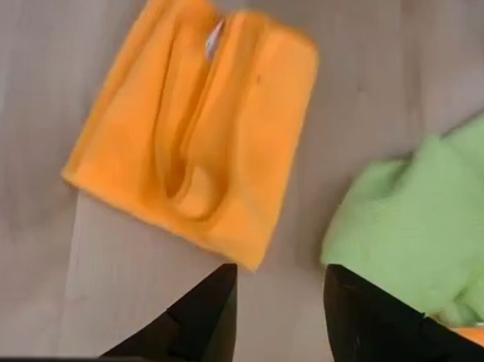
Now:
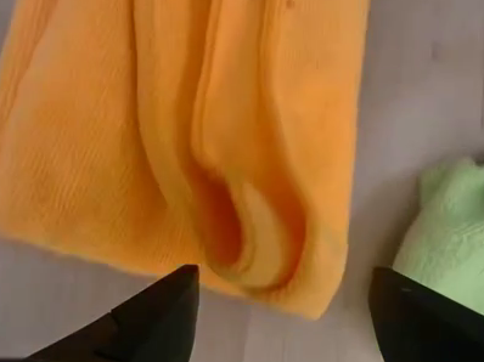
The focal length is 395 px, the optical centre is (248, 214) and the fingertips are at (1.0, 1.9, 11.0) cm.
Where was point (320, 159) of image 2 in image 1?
[265, 167]
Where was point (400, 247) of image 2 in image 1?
[331, 221]
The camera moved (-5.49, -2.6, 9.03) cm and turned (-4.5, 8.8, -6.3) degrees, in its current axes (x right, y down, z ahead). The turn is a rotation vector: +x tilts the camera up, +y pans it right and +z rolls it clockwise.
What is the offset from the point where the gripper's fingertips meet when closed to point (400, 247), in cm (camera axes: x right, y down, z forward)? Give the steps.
Match in image 1: (331, 221)
Lens distortion: small
Without the rotation = (331, 221) rotated by (4.5, -8.8, 6.3) degrees = (270, 196)
Disparity in x = 270 − 400 = -130 px
Pixels from centre = 270 − 248 = 22 px
Depth = (focal length × move right − pixels from centre × move ahead) / disparity = (395 × (-5.49) − 22 × 9.03) / (-130) = (-2168.55 − 198.66) / (-130) = -2367.21 / (-130) = 18.2 cm
Right of the camera = (x − centre x) × depth / focal length = (400 − 248) × 18.2 / 395 = 7.0 cm
Down from the camera = (y − centre y) × depth / focal length = (247 − 214) × 18.2 / 395 = 1.5 cm
Offset = (right, down, depth) − fingertips = (7.0, 1.5, 18.2) − (1.0, 1.9, 11.0) = (6.0, -0.4, 7.2) cm
Would closing now pinch that exact spot? no
